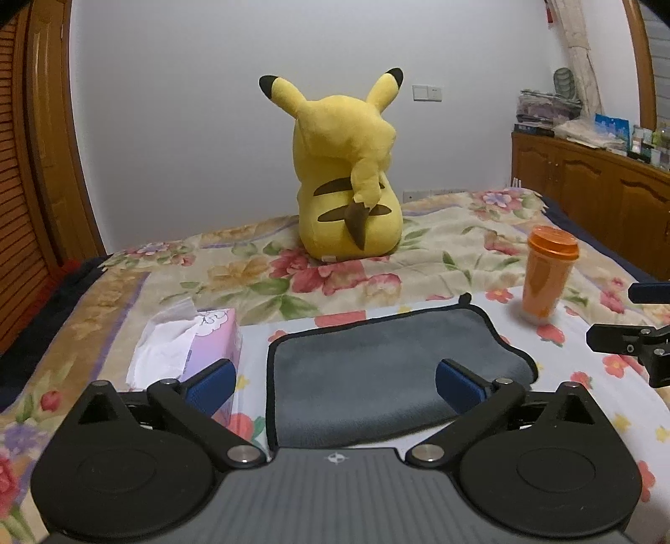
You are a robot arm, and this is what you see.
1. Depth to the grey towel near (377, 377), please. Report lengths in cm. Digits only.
33.9
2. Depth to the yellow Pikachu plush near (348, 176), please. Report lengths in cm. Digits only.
60.6
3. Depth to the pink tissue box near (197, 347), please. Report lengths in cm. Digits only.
32.7
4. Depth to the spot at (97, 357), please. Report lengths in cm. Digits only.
40.3
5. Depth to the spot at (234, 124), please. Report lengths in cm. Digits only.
135.3
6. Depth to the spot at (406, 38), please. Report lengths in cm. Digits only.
123.8
